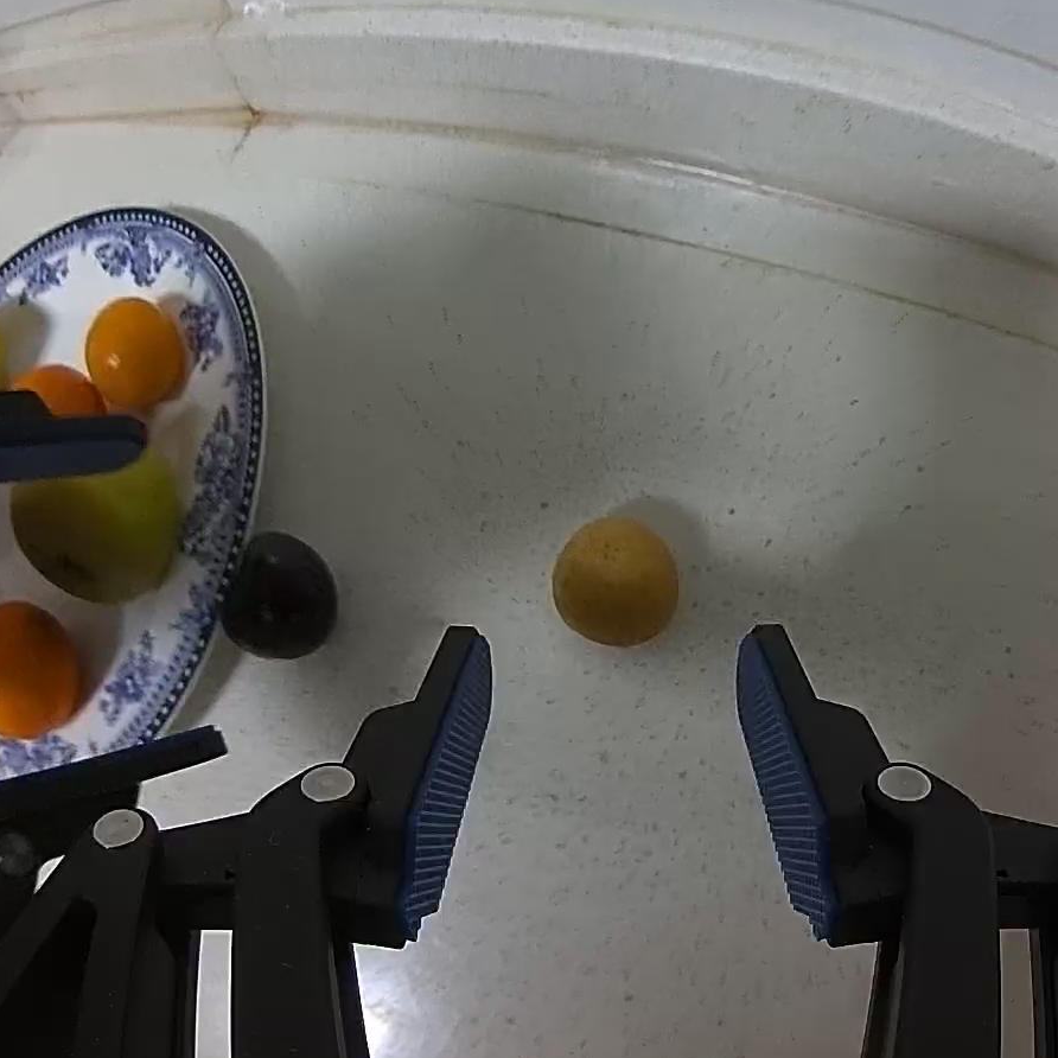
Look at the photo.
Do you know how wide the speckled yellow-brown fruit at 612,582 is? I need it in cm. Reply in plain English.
About 2.7 cm.
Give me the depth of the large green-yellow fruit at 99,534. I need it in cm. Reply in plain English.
Around 14.8 cm.
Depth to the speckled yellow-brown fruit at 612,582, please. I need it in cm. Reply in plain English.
It's about 15.1 cm away.
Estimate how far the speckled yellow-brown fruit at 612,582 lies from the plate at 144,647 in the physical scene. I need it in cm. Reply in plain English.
The distance is about 13.1 cm.
